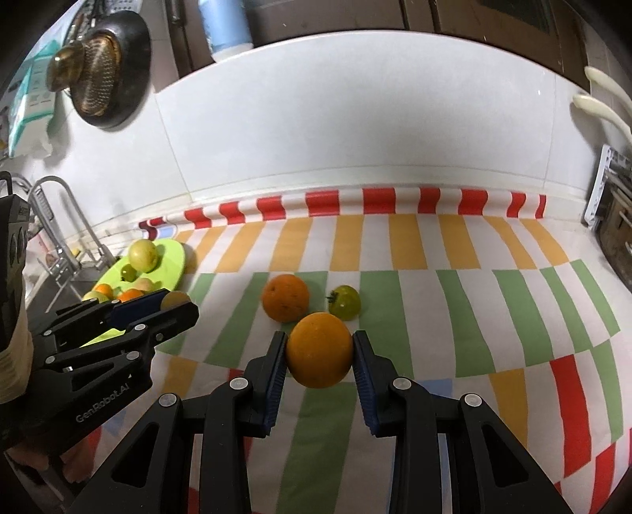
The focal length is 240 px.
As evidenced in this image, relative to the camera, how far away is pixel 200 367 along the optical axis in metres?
0.187

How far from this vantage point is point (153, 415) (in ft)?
0.181

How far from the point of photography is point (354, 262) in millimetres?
256

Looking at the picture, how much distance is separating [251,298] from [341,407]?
0.460ft

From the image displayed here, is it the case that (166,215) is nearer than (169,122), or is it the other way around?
(169,122)

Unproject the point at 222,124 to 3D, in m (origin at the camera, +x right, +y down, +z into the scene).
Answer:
(-0.133, -0.203, 0.272)

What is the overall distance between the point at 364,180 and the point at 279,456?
317 millimetres

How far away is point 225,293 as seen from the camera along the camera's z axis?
25.1cm

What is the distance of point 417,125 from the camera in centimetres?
24.6

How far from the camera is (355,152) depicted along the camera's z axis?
0.286m

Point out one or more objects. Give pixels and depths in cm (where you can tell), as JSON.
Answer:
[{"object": "tap", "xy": [50, 227]}, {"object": "orange", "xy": [319, 349], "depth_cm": 10.6}]

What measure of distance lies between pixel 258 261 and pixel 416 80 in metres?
0.295

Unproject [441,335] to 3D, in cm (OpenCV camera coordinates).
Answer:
(10.0, 5.1, 17.7)

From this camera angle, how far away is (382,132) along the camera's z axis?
0.262 m

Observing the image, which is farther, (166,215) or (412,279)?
(166,215)

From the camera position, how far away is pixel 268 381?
82 mm

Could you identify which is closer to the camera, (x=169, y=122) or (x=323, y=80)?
(x=323, y=80)

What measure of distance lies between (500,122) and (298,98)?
26.9cm
